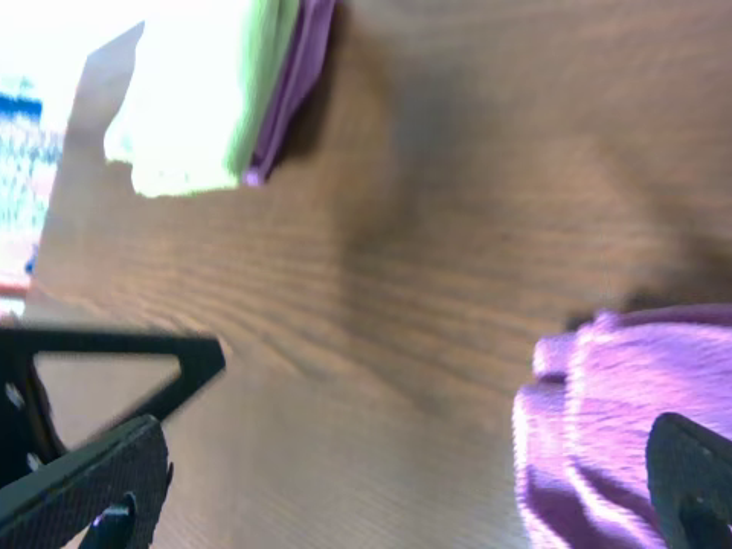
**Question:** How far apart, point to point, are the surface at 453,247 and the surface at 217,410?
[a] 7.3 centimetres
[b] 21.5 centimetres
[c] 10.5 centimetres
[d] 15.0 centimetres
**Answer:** b

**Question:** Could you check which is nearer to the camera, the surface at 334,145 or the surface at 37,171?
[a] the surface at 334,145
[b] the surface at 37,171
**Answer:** a

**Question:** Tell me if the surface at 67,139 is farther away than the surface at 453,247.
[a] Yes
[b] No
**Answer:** a

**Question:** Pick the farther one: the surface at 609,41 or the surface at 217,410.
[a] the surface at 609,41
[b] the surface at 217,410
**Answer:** b

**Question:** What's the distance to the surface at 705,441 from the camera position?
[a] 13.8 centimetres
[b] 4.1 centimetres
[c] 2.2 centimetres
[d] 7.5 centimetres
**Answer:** d

